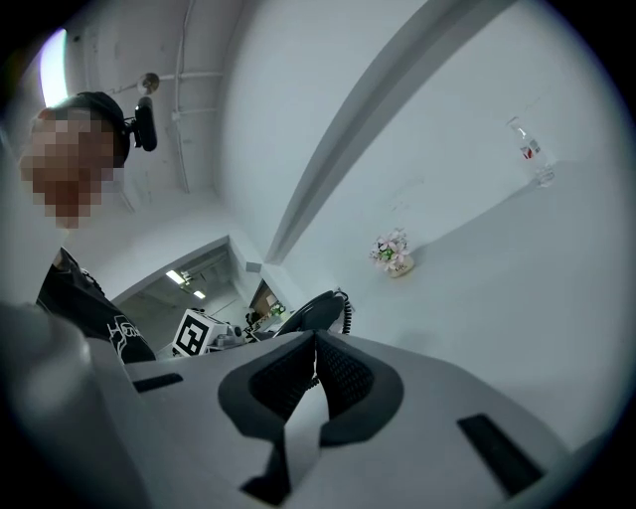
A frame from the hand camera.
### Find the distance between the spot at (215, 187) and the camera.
1953 mm

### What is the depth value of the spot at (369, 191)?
733 mm

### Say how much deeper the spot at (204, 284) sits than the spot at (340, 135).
3728 mm

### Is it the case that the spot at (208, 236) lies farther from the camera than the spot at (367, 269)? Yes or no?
Yes

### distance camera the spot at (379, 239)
614 mm

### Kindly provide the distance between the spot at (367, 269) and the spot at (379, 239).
420 mm

